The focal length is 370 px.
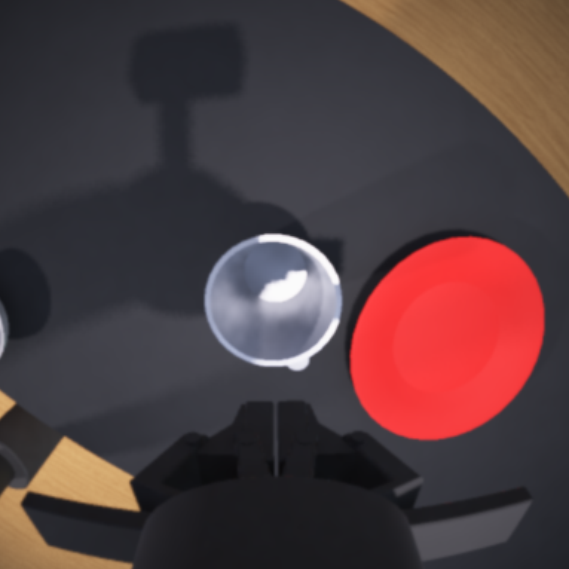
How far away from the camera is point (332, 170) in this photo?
0.277 meters

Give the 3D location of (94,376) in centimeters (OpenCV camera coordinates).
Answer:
(-18.7, 8.8, 32.0)

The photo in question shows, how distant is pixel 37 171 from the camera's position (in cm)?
26.9

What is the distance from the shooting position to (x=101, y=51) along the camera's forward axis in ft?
0.804

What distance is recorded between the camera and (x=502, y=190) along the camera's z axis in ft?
0.918

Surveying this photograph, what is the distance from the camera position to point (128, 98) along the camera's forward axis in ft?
0.846

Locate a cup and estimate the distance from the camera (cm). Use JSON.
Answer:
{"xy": [272, 300], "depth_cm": 29.9}

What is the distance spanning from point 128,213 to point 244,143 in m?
0.110

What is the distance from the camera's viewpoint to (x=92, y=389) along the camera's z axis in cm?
32.4

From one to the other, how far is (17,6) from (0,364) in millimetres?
381

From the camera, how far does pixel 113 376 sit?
320mm

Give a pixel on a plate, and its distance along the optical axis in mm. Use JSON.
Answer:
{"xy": [447, 339], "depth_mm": 310}

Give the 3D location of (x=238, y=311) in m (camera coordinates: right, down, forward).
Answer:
(-0.032, 0.018, 0.254)

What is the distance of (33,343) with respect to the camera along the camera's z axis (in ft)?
1.021
